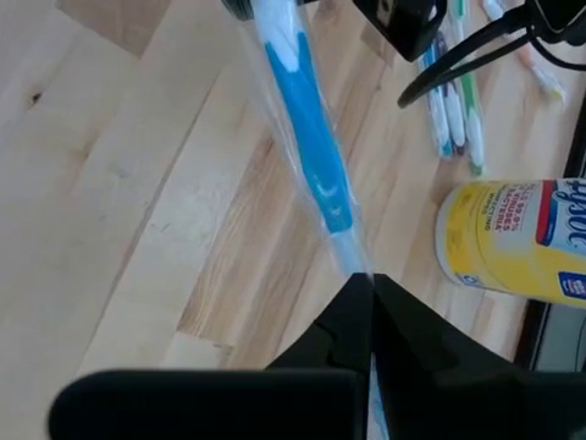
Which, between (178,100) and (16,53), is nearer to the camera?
(16,53)

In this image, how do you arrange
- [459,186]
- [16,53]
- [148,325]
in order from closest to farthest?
[16,53] < [148,325] < [459,186]

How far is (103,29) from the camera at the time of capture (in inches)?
9.40

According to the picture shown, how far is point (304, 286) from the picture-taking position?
311 millimetres

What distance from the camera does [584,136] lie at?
49.9 centimetres

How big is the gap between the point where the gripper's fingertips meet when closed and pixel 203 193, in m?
0.18

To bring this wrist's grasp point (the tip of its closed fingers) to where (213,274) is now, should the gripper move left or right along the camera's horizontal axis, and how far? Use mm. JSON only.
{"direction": "left", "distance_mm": 75}

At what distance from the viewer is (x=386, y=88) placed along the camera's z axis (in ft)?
1.13

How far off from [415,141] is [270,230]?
169 millimetres

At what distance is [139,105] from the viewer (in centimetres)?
25.0

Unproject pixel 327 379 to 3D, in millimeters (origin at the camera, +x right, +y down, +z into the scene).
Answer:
(3, 15, 36)

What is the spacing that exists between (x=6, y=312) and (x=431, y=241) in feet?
1.07

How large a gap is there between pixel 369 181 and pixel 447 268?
12.2 cm

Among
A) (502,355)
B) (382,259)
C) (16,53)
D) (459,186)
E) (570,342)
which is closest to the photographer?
(16,53)

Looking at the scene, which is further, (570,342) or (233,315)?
(570,342)

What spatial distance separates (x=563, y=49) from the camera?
0.49 meters

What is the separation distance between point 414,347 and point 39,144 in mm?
234

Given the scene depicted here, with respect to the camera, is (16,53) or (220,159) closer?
(16,53)

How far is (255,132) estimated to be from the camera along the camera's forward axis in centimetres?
28.7

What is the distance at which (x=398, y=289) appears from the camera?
92 millimetres

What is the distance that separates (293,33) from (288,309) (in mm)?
226

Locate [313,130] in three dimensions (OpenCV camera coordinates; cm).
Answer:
(0.6, -2.6, 11.6)

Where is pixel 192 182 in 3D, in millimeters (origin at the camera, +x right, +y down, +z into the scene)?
(-65, -24, 267)

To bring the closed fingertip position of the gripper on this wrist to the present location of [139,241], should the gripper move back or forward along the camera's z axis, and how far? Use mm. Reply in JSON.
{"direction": "forward", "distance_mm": 145}

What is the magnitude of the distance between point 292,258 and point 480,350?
9.66 inches

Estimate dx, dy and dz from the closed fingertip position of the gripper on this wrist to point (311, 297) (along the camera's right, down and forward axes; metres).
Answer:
(-0.006, 0.042, 0.207)

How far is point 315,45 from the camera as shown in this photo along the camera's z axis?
0.31 metres
